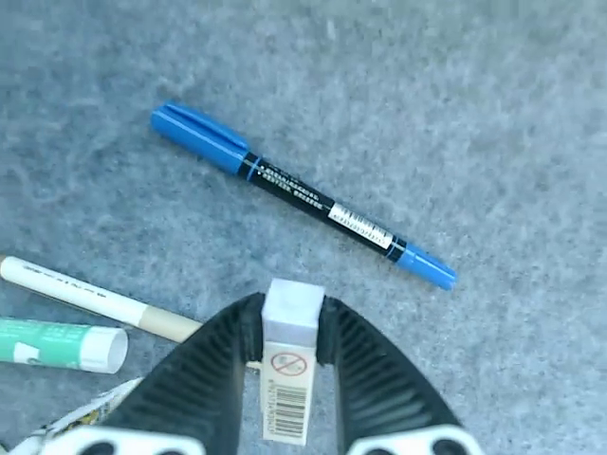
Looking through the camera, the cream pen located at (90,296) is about 18.9 cm away.
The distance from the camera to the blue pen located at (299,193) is 17.6 cm.
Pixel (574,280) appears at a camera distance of 18.7 cm.
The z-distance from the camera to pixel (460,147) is 17.9 cm.
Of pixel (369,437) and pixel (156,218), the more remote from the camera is pixel (156,218).
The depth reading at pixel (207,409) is 8.5 cm.
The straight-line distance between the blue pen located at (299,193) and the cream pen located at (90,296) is 10.3 cm.
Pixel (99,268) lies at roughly 19.6 cm from the camera.
